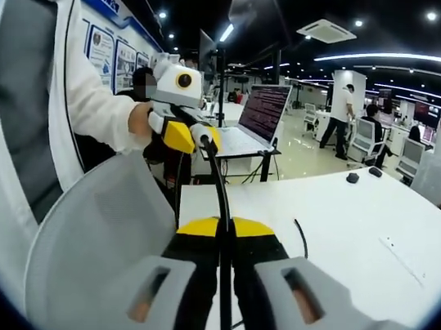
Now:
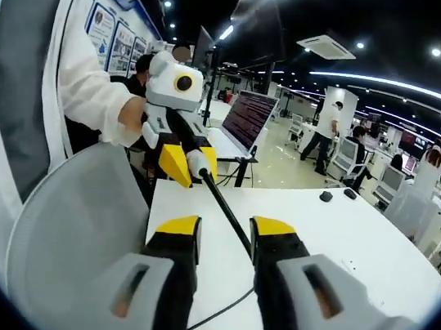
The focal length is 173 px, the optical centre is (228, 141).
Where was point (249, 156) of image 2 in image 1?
[272, 148]
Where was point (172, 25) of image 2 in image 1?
[171, 36]
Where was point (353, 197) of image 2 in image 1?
[379, 175]
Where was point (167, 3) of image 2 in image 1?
[162, 15]
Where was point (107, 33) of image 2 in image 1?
[108, 53]
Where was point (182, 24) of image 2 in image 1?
[181, 33]
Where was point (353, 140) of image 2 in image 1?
[369, 119]
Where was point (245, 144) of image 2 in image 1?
[265, 136]
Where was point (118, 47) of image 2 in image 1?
[121, 65]
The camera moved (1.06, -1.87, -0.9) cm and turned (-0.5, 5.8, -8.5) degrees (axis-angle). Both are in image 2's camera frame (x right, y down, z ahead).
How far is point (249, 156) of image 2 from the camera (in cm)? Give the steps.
Match in image 1: (272, 148)
Lens distortion: small
Without the rotation = (272, 148) rotated by (0.5, -5.8, 8.5) degrees = (252, 151)
Disparity in y = 151 - 156 = -5 px, too small to triangulate
Depth by eye ~ 65.5 cm
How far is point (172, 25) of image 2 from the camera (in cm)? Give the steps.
Match in image 1: (171, 36)
Lens distortion: too large to triangulate
Depth by eye ~ 345.3 cm
